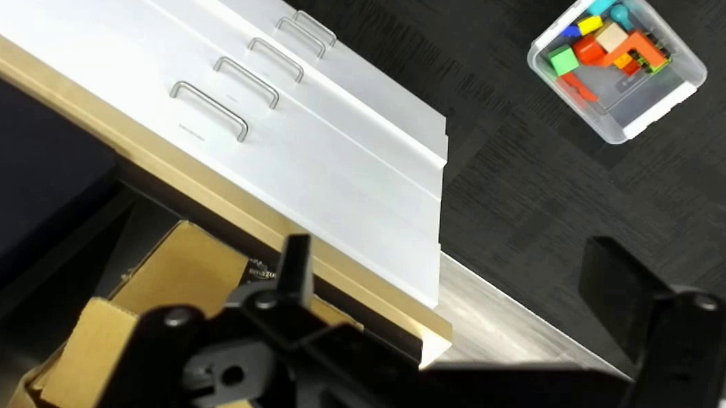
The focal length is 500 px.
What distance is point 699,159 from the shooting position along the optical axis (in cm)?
138.6

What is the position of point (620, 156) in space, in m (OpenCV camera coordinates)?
(0.716, -0.133, 1.414)

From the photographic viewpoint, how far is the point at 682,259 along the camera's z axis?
1.54 metres

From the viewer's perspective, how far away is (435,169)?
102.5cm

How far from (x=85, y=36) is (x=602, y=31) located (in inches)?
44.20

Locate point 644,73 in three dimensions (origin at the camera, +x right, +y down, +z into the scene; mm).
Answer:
(710, -329, 1280)

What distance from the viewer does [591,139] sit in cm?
140.5

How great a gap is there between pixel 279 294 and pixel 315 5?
1.34m

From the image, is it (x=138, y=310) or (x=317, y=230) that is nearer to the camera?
(x=138, y=310)

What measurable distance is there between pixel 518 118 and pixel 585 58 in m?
0.23

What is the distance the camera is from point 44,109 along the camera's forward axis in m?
0.51

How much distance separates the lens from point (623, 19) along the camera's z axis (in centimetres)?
122.3

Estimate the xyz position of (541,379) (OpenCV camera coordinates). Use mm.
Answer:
(33, 33, 94)

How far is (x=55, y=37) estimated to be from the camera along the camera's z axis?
610mm

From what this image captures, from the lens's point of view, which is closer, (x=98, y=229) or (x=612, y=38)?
(x=98, y=229)

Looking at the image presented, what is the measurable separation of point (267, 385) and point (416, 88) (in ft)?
4.44

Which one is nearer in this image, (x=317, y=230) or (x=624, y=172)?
(x=317, y=230)

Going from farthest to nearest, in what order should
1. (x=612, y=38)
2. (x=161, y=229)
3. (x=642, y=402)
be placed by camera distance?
(x=612, y=38) → (x=161, y=229) → (x=642, y=402)

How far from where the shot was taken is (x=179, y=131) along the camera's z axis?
0.62 meters

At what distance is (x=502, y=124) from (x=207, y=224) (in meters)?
1.05

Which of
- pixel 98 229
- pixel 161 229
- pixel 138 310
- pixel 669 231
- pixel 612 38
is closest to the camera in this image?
pixel 138 310

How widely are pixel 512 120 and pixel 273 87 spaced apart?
0.84 metres

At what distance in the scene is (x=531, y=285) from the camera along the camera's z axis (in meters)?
1.67
